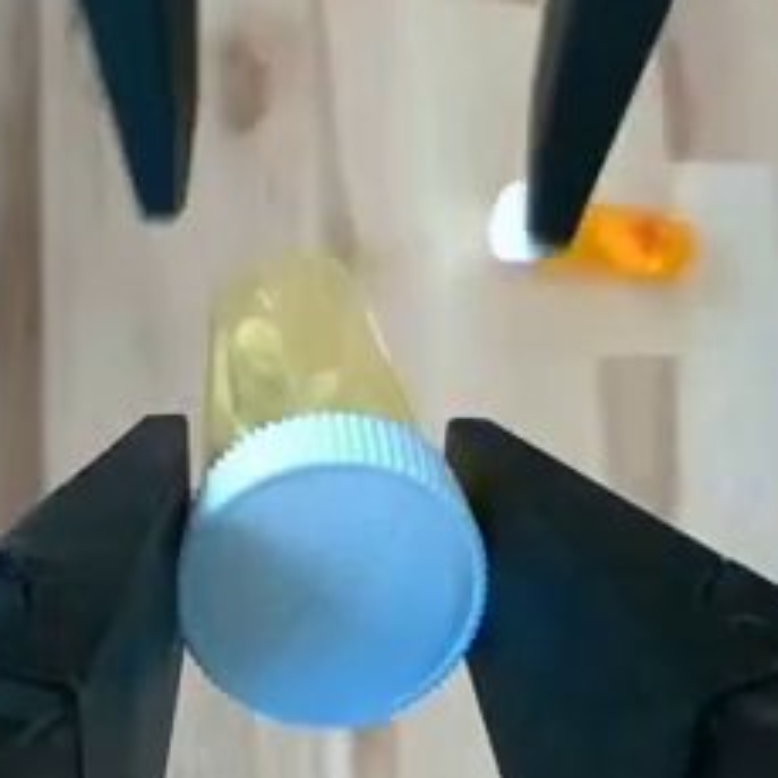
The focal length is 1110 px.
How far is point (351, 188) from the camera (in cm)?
36.0
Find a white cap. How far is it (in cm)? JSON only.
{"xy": [331, 596], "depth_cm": 8.9}
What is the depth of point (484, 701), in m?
0.094
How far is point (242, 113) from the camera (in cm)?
35.7
